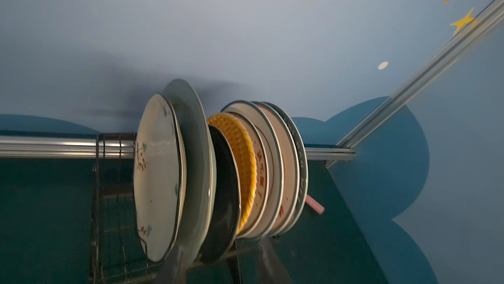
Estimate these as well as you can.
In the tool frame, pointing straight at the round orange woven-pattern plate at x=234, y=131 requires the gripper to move down.
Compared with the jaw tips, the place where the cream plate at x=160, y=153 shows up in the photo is higher.
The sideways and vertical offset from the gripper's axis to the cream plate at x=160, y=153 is 78 mm to the left and 98 mm down.
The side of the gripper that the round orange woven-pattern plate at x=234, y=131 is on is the right.
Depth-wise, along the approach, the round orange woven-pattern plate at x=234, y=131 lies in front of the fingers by 232 mm.
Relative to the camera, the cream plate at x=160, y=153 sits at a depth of 319 mm.
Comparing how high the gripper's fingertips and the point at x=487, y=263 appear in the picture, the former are higher.
